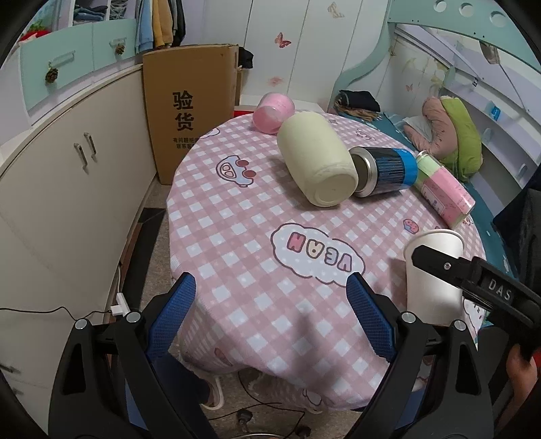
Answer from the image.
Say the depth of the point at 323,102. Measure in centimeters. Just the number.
153.1
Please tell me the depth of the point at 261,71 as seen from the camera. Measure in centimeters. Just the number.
130.7
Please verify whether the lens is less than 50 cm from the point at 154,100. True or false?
false
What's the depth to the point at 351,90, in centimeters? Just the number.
142.1
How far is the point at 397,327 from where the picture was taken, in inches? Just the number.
2.5
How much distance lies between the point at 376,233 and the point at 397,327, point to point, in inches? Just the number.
7.0
